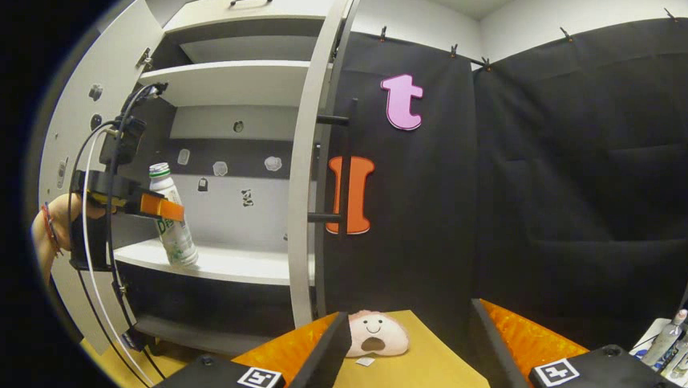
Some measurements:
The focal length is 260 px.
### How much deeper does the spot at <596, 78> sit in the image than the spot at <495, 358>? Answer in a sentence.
How much farther the spot at <596, 78> is than the spot at <495, 358> from the camera: 18.4 in.

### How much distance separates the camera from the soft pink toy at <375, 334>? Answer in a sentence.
The camera's distance to the soft pink toy at <375, 334> comes out to 23.7 in.

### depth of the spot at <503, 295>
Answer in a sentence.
From the viewpoint of this photo, the spot at <503, 295> is 34.8 in away.

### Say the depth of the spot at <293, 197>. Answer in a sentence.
The range from the camera to the spot at <293, 197> is 7.4 in.

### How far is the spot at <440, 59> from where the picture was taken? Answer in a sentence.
From the lens, the spot at <440, 59> is about 43.2 in away.

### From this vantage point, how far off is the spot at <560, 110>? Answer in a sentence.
In this image, the depth of the spot at <560, 110> is roughly 28.5 in.

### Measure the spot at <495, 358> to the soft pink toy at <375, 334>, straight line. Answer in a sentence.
Measured in 3D, the distance from the spot at <495, 358> to the soft pink toy at <375, 334> is 25.2 in.

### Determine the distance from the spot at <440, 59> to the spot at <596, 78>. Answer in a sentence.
The spot at <596, 78> lies at a distance from the spot at <440, 59> of about 30.7 in.

